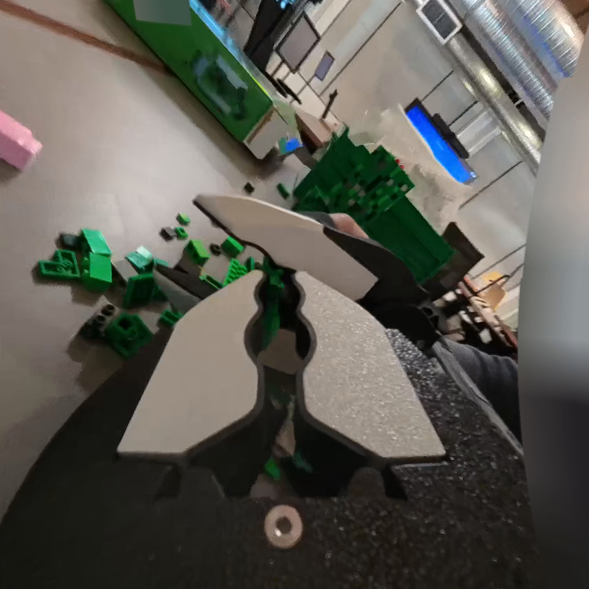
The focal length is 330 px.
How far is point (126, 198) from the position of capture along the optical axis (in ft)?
0.70

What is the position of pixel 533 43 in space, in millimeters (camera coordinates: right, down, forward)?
(2676, -2837, 3873)

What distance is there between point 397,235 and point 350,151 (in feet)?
0.53

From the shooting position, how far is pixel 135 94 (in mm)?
326

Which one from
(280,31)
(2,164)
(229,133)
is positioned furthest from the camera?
(280,31)

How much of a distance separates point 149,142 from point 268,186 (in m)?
0.21

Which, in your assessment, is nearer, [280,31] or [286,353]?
[286,353]

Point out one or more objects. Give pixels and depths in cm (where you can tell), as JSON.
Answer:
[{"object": "glowing blue screen", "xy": [438, 147]}, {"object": "light grey wall", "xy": [366, 83]}, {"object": "ribbed silver duct", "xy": [501, 16]}, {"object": "thin brown strip", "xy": [26, 14], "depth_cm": 26.4}]

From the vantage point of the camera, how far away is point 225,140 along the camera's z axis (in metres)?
0.46

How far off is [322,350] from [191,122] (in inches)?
15.99

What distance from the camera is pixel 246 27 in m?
4.77

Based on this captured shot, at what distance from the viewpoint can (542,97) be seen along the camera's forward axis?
450.8cm

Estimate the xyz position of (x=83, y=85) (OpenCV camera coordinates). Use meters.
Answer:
(-0.174, -0.172, 0.263)

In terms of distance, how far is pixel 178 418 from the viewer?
0.223ft

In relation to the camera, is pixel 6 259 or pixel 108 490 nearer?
pixel 108 490

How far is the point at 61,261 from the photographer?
146mm

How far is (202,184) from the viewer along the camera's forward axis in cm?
31.7

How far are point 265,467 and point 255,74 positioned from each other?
21.12 inches
